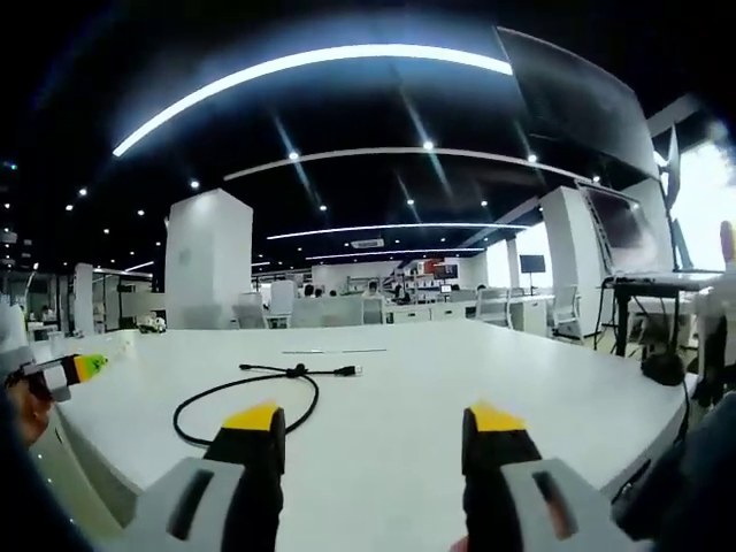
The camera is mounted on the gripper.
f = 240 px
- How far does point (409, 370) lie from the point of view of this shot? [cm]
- 45 centimetres
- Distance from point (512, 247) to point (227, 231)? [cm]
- 621 centimetres
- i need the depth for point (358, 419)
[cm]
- 27 centimetres
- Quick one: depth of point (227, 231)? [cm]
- 291 centimetres
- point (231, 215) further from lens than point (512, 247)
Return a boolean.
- False
